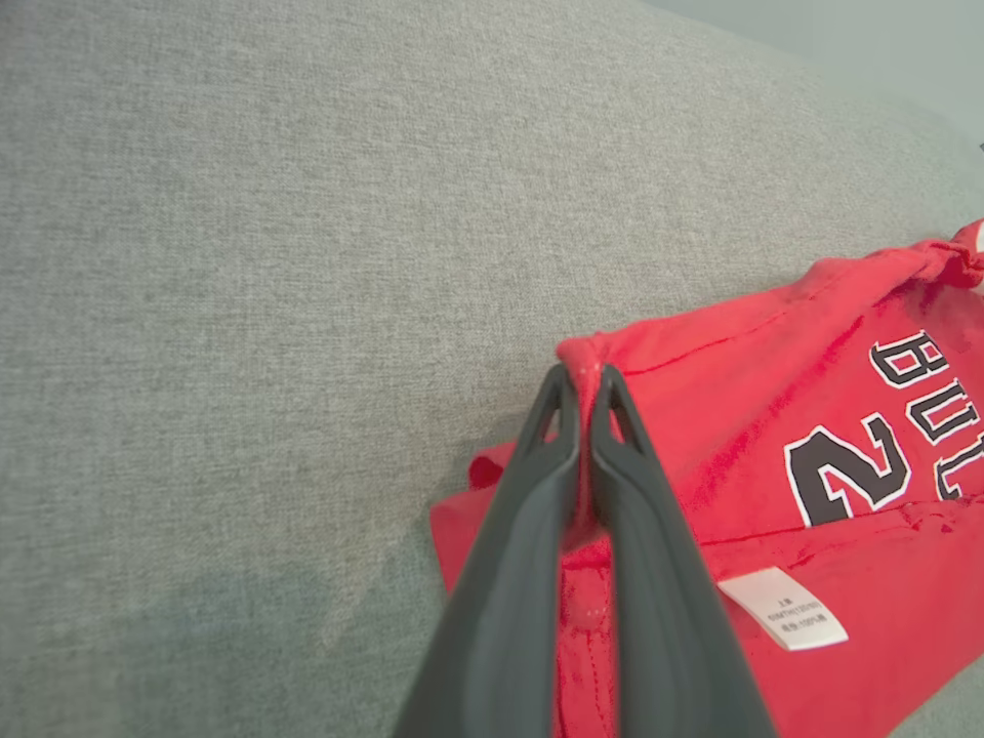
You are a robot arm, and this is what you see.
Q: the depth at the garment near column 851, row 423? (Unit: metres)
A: 0.237
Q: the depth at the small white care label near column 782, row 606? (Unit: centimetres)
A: 16.2
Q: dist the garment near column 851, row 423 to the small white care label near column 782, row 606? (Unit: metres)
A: 0.112
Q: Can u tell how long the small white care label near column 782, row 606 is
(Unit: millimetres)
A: 34
